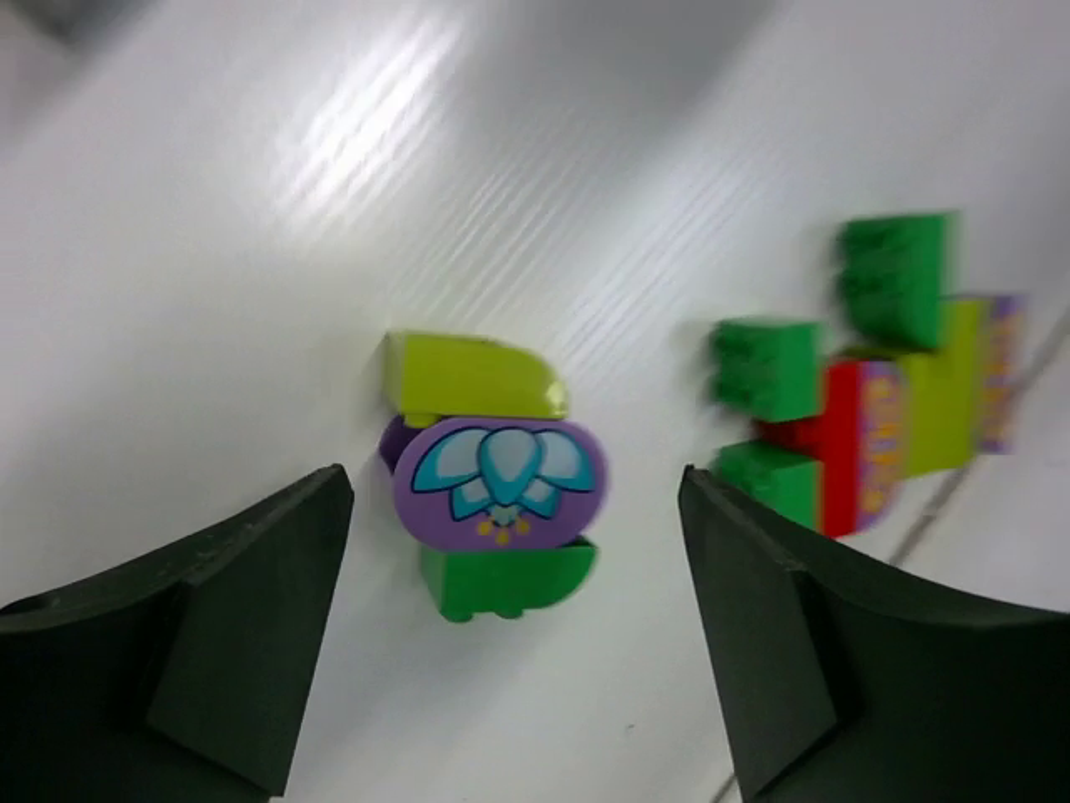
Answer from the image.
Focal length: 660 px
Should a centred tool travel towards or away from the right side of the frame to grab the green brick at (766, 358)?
towards
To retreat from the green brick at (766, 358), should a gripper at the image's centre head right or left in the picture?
left
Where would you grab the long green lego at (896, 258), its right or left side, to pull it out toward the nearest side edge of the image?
right
